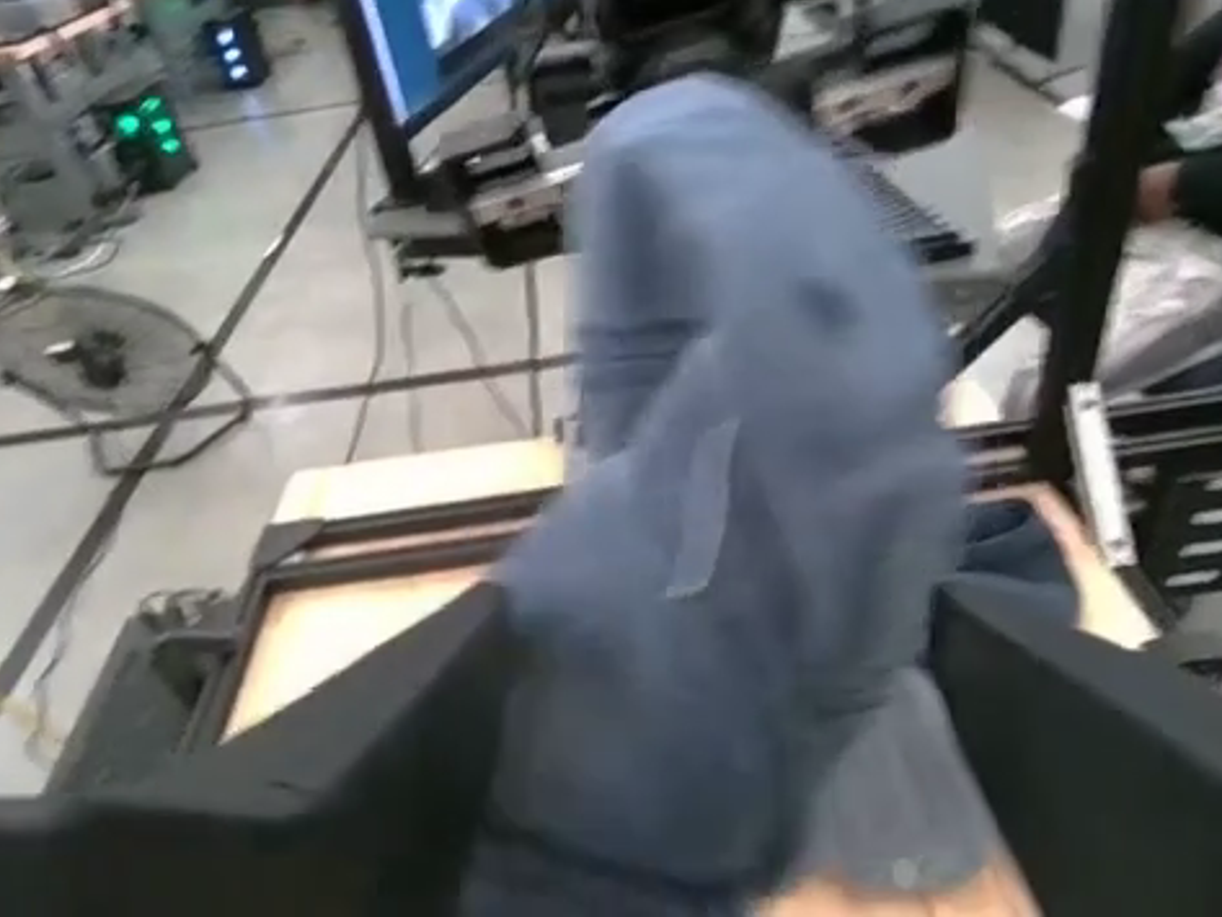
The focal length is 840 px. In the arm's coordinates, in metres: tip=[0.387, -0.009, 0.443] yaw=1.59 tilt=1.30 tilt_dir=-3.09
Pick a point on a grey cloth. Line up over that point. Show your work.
Grey cloth: pixel (724, 569)
Where the gripper would land: (709, 607)
Offset right in the image ≈ 0.002 m
Offset up in the image ≈ -0.002 m
Image right, in the arm's axes = (cos(yaw), sin(yaw)) = (cos(1.59), sin(1.59)) = (-0.019, 1.000)
Image up, in the arm's axes = (-sin(yaw), cos(yaw)) = (-1.000, -0.019)
Move = offset right · image right + offset up · image up = 0.002 · (-0.019, 1.000) + (-0.002) · (-1.000, -0.019) = (0.002, 0.002) m
Goal = tip + move = (0.387, -0.009) + (0.002, 0.002) = (0.389, -0.007) m
Length of the move = √(0.002² + 0.002²) = 0.003 m
Lined up before moving (within 0.02 m)? 0.003 < 0.02, so yes
